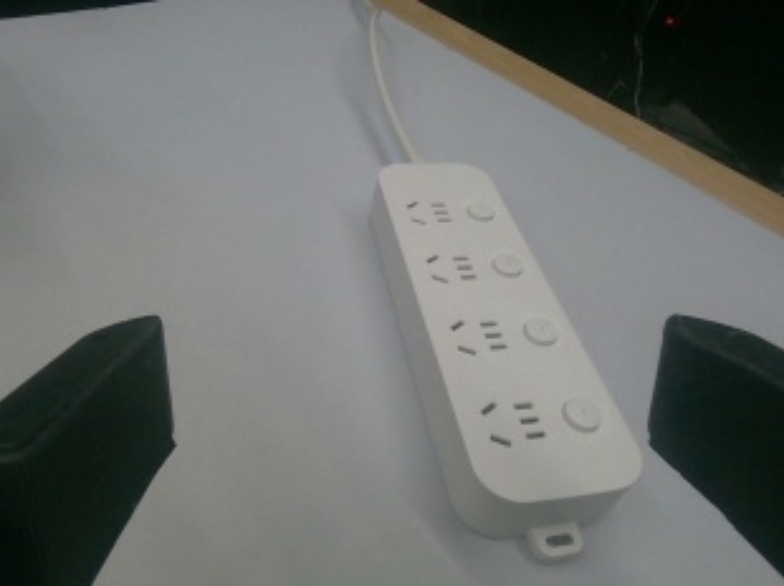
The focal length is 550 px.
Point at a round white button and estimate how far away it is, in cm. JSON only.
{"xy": [507, 261], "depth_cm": 26.7}
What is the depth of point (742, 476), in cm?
7.8
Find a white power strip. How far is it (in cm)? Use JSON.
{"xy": [534, 448], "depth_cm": 19.9}
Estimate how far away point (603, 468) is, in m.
0.196
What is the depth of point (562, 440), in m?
0.202
